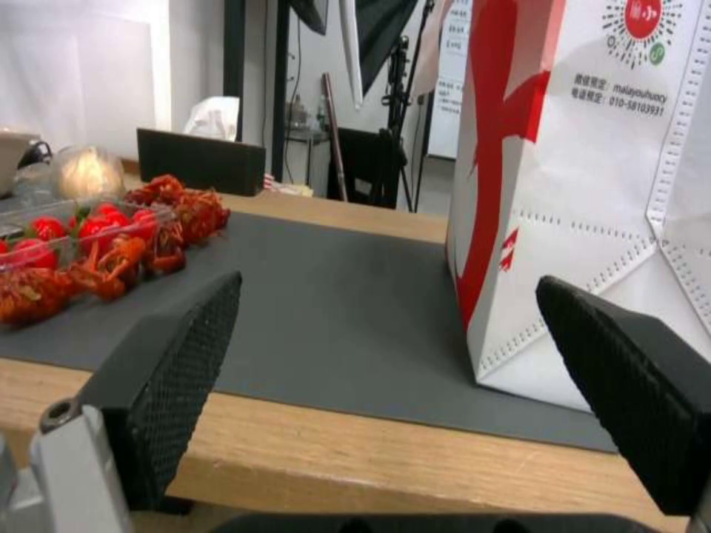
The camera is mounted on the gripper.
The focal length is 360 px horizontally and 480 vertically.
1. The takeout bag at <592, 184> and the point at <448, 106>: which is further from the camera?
The point at <448, 106>
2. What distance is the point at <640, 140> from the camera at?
20 centimetres
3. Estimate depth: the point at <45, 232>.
34 centimetres
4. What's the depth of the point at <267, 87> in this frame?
126 centimetres
